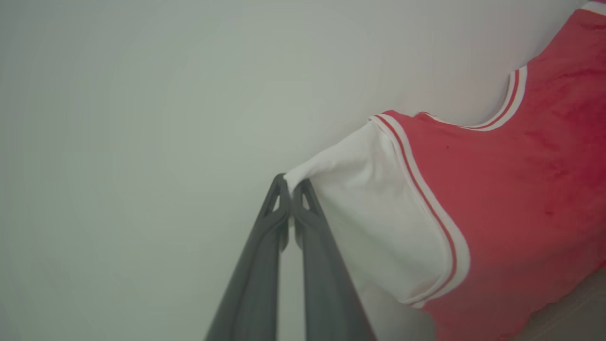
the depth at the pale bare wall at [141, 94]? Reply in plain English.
Its depth is about 20.1 cm.

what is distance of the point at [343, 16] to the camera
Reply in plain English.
It's about 20.2 cm away.

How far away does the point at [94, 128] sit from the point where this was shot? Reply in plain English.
About 19.8 cm.

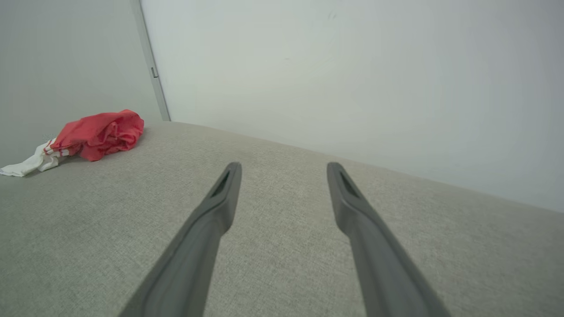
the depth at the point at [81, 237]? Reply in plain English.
Its depth is about 23.2 cm.

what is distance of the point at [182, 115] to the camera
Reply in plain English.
It's about 86.1 cm away.

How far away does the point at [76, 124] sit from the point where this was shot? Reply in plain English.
About 35.5 cm.

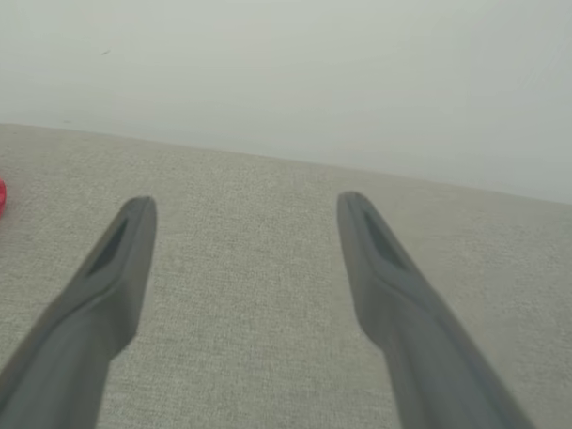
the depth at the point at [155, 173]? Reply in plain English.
Its depth is about 41.7 cm.

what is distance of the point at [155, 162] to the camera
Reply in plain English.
It's about 43.5 cm away.

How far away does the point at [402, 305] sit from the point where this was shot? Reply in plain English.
About 7.5 cm.

